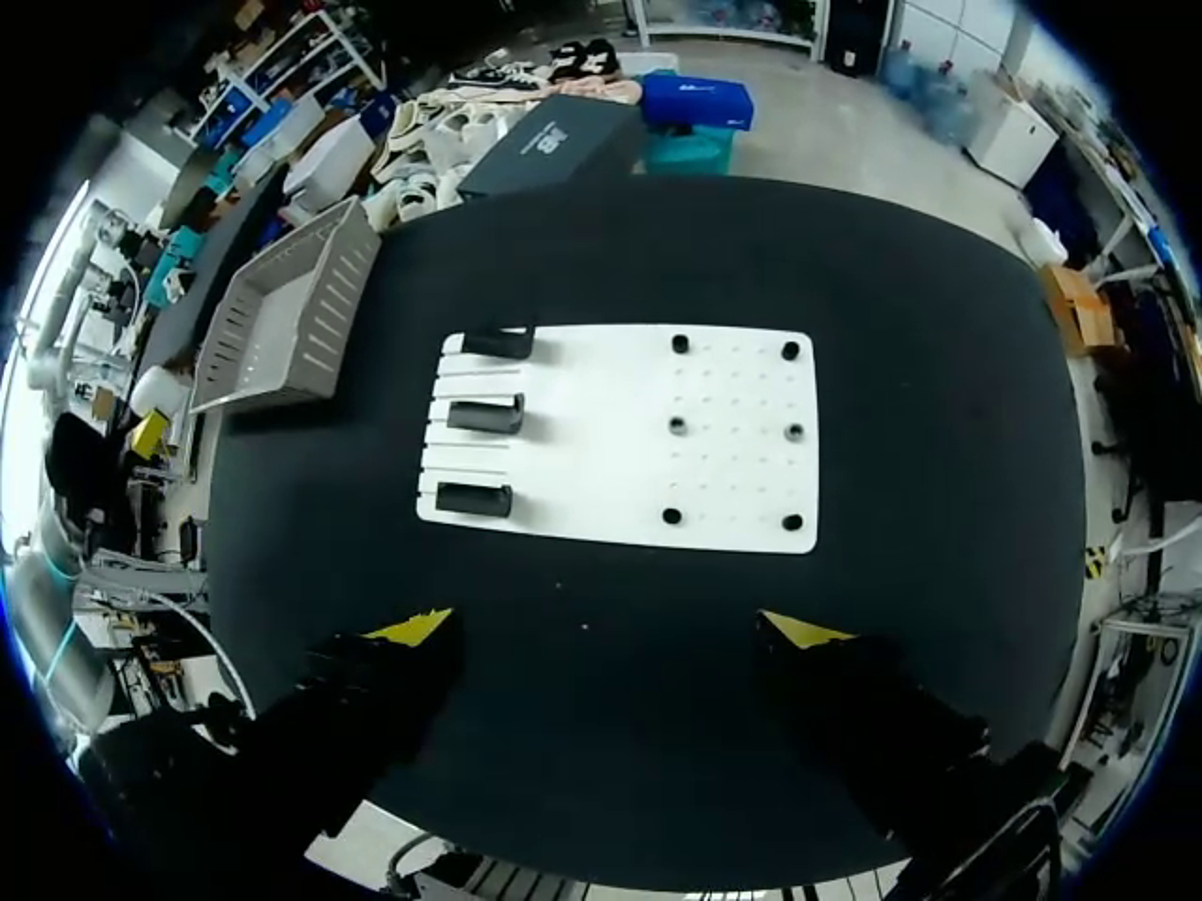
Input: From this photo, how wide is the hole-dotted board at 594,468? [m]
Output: About 0.157 metres.
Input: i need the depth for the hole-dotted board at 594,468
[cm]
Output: Close to 27.2 centimetres.
